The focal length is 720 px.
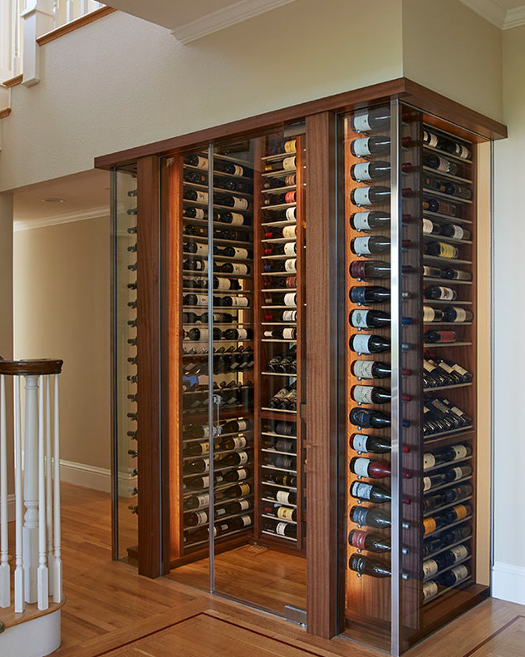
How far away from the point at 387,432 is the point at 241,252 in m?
1.25

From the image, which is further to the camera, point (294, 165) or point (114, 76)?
point (114, 76)

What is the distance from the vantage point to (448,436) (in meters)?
3.76

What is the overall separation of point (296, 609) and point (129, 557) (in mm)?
1342

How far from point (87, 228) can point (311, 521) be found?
4214mm

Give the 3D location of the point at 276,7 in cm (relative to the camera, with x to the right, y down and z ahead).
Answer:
(7, -162, 360)

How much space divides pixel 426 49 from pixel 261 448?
2.17m

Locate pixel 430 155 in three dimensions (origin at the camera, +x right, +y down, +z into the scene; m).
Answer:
(0.83, -0.86, 3.55)

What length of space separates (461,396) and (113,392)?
7.04 feet

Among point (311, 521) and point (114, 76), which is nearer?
point (311, 521)

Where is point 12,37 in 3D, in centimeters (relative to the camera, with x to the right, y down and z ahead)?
(-199, -231, 564)

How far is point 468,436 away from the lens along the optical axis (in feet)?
12.9

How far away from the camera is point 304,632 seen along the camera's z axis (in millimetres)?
3528

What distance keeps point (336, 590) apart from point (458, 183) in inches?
85.1

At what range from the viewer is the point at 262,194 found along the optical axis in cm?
376

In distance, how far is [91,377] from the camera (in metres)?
6.79

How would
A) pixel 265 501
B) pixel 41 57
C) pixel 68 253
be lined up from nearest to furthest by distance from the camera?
pixel 265 501 → pixel 41 57 → pixel 68 253

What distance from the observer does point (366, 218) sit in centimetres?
336

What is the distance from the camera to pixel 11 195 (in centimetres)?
567

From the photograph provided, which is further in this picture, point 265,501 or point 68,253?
point 68,253

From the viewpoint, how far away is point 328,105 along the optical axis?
11.0ft

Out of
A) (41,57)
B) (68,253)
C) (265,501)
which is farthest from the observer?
(68,253)

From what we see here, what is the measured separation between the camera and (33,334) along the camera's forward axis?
7.56m
